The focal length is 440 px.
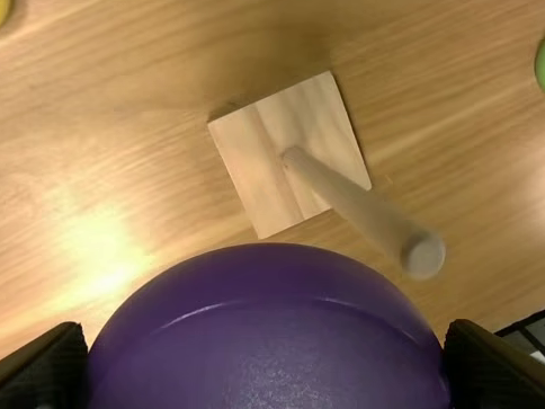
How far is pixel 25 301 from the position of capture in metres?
0.295

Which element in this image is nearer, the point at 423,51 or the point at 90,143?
the point at 90,143

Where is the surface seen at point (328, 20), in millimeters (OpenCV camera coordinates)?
(35, -117, 280)

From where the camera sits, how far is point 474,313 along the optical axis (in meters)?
0.365

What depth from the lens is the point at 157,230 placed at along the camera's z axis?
298mm

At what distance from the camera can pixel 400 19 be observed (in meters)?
0.288

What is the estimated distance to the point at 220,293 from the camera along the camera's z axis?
0.077m

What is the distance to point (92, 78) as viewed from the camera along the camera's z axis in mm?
264

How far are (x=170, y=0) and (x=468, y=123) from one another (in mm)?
220

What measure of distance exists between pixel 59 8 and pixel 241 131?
0.128m

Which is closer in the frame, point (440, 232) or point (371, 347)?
point (371, 347)

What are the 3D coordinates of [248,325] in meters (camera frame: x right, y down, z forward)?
(-0.004, 0.021, 0.075)

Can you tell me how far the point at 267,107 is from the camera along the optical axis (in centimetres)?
26.9

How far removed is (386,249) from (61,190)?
0.226 meters

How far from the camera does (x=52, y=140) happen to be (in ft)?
0.886

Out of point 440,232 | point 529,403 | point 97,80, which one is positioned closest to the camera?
point 529,403

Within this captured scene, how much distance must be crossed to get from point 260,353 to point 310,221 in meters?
0.241

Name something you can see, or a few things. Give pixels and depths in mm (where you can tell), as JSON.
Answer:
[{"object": "upright peg", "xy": [365, 214], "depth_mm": 150}, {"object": "purple ring", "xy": [264, 338]}]
